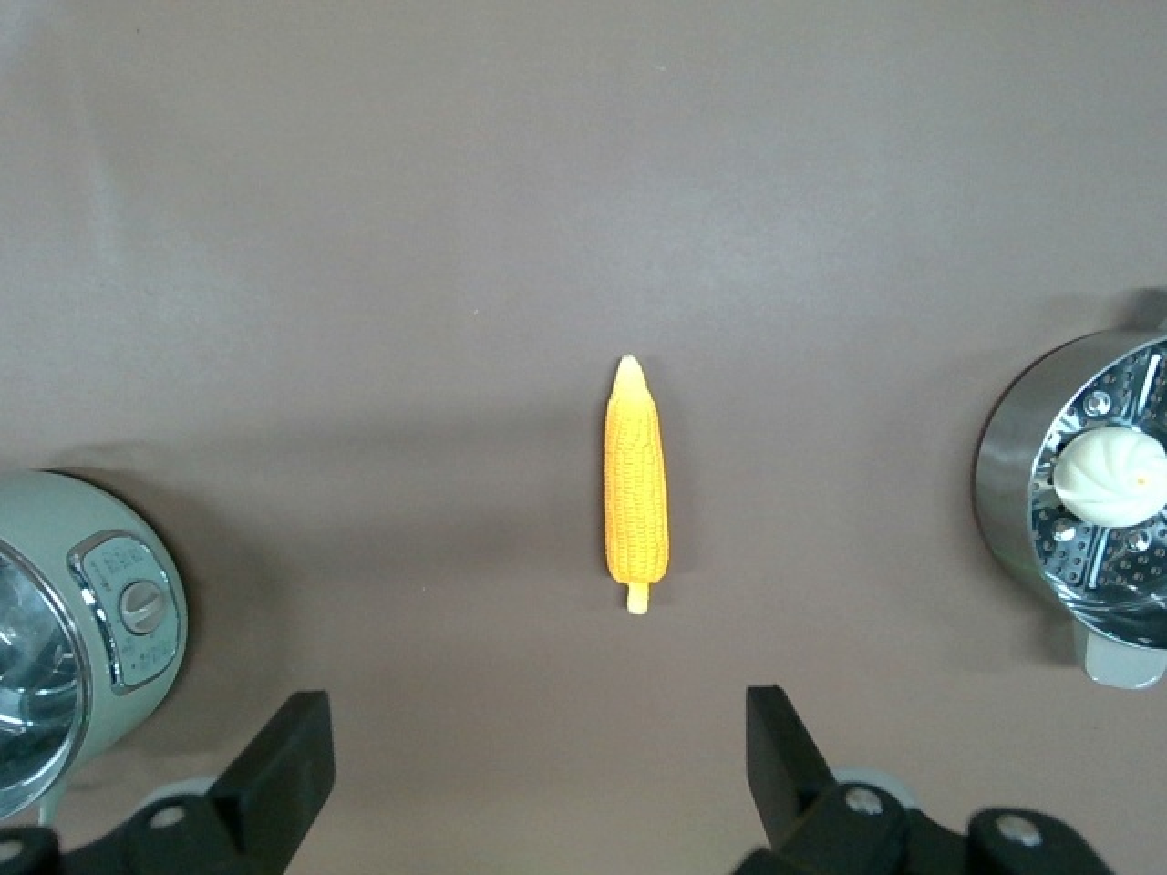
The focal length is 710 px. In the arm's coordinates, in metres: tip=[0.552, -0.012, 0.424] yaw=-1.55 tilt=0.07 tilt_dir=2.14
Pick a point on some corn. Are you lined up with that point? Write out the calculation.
Corn: pixel (633, 454)
Going straight down, the gripper lands at: (600, 434)
Gap right in the picture ≈ 0.027 m
Gap up in the picture ≈ -0.011 m
Picture right, in the arm's axes = (cos(yaw), sin(yaw)) = (cos(-1.55), sin(-1.55)) = (0.021, -1.000)
Picture up, in the arm's axes = (-sin(yaw), cos(yaw)) = (1.000, 0.021)
Move = gap right × picture right + gap up × picture up = 0.027 × (0.021, -1.000) + (-0.011) × (1.000, 0.021) = (-0.010, -0.027) m
Target = tip + move = (0.552, -0.012) + (-0.010, -0.027) = (0.542, -0.039) m
Distance to move = √((-0.010)² + (-0.027)²) = 0.029 m
Lined up (within 0.02 m)? 0.029 ≥ 0.02, so no
